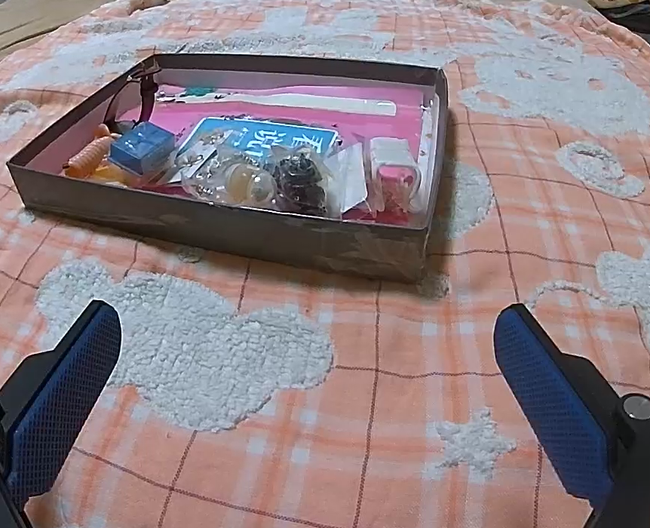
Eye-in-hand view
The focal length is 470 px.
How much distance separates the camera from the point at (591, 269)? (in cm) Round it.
25cm

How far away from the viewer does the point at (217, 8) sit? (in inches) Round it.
27in

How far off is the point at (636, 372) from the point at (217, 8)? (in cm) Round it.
78cm

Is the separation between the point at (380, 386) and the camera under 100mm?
no

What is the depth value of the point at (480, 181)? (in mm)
308mm

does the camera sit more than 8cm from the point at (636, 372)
yes

